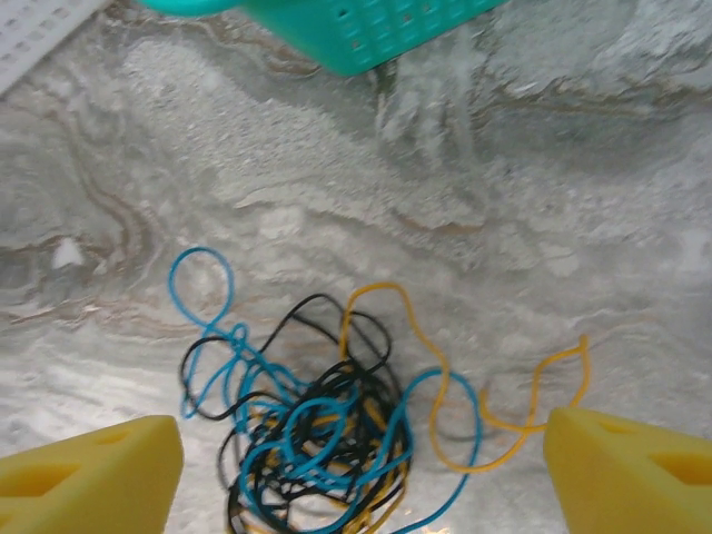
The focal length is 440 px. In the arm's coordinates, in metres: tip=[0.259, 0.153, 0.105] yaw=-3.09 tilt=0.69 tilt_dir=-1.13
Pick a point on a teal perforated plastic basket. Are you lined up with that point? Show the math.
Teal perforated plastic basket: pixel (349, 36)
Going straight down, the gripper lands at: (427, 392)
Offset right in the picture ≈ -0.016 m
Offset up in the picture ≈ 0.136 m
Picture right, in the arm's axes = (cos(yaw), sin(yaw)) = (cos(-3.09), sin(-3.09)) = (-0.999, -0.052)
Picture up, in the arm's axes = (-sin(yaw), cos(yaw)) = (0.052, -0.999)
Move = offset right × picture right + offset up × picture up = -0.016 × (-0.999, -0.052) + 0.136 × (0.052, -0.999) = (0.023, -0.135) m
Target = tip + move = (0.259, 0.153) + (0.023, -0.135) = (0.282, 0.018) m
Length of the move = √(0.023² + (-0.135)²) = 0.137 m
Lined up (within 0.02 m)? 0.137 ≥ 0.02, so no
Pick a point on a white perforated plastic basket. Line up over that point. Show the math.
White perforated plastic basket: pixel (33, 25)
Going straight down, the gripper lands at: (427, 392)
Offset right in the picture ≈ -0.204 m
Offset up in the picture ≈ 0.198 m
Picture right, in the arm's axes = (cos(yaw), sin(yaw)) = (cos(-3.09), sin(-3.09)) = (-0.999, -0.052)
Picture up, in the arm's axes = (-sin(yaw), cos(yaw)) = (0.052, -0.999)
Move = offset right × picture right + offset up × picture up = -0.204 × (-0.999, -0.052) + 0.198 × (0.052, -0.999) = (0.214, -0.187) m
Target = tip + move = (0.259, 0.153) + (0.214, -0.187) = (0.473, -0.034) m
Length of the move = √(0.214² + (-0.187)²) = 0.284 m
Already lined up (within 0.02 m)? 0.284 ≥ 0.02, so no
